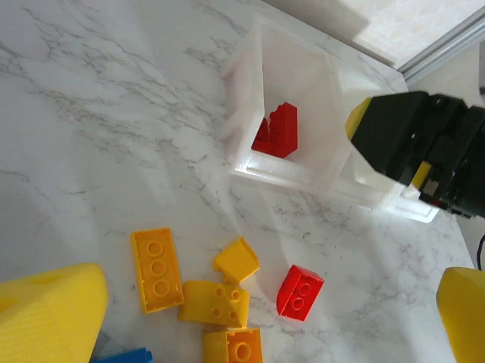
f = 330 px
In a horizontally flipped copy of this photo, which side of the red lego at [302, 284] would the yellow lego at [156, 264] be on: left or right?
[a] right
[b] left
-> a
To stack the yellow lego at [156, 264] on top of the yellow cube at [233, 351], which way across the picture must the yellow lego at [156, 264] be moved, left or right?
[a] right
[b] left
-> a
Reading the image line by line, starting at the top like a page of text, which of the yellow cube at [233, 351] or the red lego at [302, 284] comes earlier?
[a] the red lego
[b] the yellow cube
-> a
